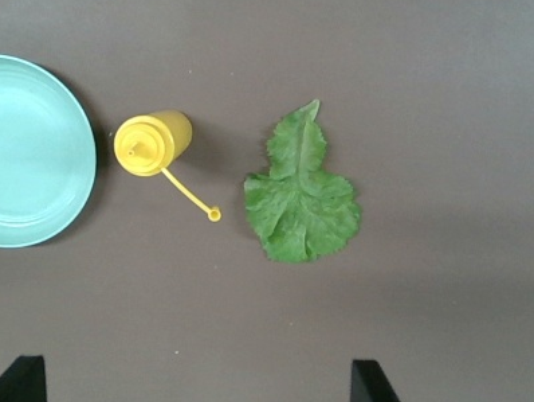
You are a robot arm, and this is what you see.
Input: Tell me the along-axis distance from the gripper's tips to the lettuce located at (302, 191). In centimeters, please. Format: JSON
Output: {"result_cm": 37.9}
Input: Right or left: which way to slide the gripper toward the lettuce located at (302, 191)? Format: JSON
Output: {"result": "right"}
